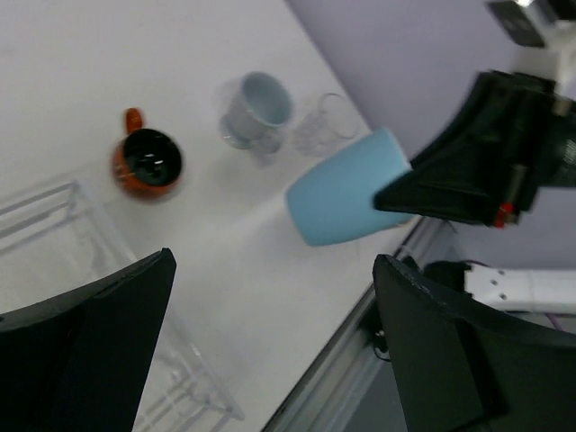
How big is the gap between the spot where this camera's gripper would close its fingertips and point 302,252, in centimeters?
41.8

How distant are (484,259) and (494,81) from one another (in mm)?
694

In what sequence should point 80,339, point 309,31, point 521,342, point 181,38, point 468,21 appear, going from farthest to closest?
1. point 309,31
2. point 468,21
3. point 181,38
4. point 80,339
5. point 521,342

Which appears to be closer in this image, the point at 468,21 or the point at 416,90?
the point at 468,21

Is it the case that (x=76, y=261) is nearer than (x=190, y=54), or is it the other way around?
(x=76, y=261)

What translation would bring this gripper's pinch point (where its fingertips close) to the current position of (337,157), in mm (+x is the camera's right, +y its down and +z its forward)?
(49, -68, 144)

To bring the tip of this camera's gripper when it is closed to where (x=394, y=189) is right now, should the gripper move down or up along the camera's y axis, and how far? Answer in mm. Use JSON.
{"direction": "up", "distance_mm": 39}

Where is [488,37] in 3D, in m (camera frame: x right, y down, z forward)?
(0.342, -0.307, 0.590)

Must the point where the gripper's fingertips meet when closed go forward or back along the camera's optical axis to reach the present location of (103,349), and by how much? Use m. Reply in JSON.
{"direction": "back", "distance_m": 0.055}

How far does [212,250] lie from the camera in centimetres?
48.0

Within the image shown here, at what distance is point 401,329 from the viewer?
0.373ft

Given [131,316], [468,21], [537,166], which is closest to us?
[131,316]

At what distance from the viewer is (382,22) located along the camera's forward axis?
0.681m

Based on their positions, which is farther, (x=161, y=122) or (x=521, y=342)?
(x=161, y=122)

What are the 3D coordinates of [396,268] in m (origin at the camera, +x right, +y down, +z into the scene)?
(0.038, 0.018, 0.122)

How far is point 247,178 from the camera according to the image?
54.6cm

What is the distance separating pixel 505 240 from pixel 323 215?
657 millimetres

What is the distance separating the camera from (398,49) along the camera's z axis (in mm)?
688

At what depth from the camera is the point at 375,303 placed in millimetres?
616

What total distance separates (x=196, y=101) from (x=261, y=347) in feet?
1.224

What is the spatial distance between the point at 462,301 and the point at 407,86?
2.343 feet

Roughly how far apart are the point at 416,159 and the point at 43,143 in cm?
40.3

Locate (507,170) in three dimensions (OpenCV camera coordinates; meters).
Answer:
(0.148, -0.032, 0.234)

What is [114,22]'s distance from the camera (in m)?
0.495

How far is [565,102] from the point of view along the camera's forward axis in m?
0.204

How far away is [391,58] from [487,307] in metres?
0.723

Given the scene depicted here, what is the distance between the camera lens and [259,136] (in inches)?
19.90
